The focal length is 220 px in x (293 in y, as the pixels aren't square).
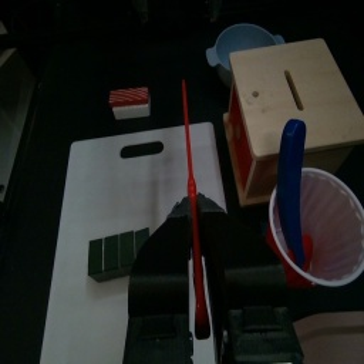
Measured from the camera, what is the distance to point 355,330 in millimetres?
277

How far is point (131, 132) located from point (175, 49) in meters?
0.200

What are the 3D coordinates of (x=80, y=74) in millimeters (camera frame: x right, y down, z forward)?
(-229, -180, 491)

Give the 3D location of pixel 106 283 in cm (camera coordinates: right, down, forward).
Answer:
(-11.1, 10.8, 31.6)

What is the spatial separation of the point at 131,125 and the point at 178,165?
116 millimetres

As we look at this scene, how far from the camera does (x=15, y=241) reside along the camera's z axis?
1.140ft

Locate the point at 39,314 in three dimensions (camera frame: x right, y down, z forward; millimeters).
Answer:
(-199, 137, 304)

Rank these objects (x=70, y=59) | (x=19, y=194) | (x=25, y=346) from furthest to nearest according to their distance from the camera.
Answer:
1. (x=70, y=59)
2. (x=19, y=194)
3. (x=25, y=346)

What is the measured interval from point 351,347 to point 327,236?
107 millimetres

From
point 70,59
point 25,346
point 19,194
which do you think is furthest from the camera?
point 70,59

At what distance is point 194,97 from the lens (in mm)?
449

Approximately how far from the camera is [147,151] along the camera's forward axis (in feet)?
1.313

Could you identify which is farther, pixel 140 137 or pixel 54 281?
pixel 140 137

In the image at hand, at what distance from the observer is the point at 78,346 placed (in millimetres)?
287

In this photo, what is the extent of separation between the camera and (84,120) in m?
0.438

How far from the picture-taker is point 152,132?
1.367 ft

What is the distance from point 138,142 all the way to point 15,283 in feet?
0.815

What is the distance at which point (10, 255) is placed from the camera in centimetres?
33.9

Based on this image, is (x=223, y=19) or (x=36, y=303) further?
(x=223, y=19)

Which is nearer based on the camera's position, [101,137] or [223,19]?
[101,137]

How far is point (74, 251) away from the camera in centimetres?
33.6

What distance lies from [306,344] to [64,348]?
307 mm

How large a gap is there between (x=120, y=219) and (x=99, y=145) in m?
0.123
